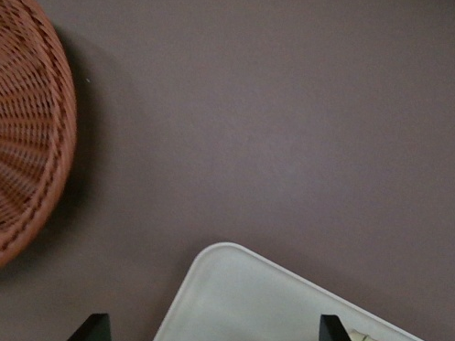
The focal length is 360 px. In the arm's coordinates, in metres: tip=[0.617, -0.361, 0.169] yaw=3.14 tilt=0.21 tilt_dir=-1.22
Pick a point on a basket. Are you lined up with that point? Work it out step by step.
Basket: pixel (13, 113)
Where the gripper would land: (243, 267)
Offset right in the picture ≈ -0.216 m
Offset up in the picture ≈ 0.147 m
Picture right, in the arm's axes = (cos(yaw), sin(yaw)) = (cos(3.14), sin(3.14)) = (-1.000, 0.002)
Picture up, in the arm's axes = (-sin(yaw), cos(yaw)) = (-0.002, -1.000)
Move = offset right × picture right + offset up × picture up = -0.216 × (-1.000, 0.002) + 0.147 × (-0.002, -1.000) = (0.216, -0.147) m
Target = tip + move = (0.617, -0.361) + (0.216, -0.147) = (0.833, -0.508) m
Distance to move = √(0.216² + (-0.147)²) = 0.261 m
Lined up (within 0.02 m)? 0.261 ≥ 0.02, so no
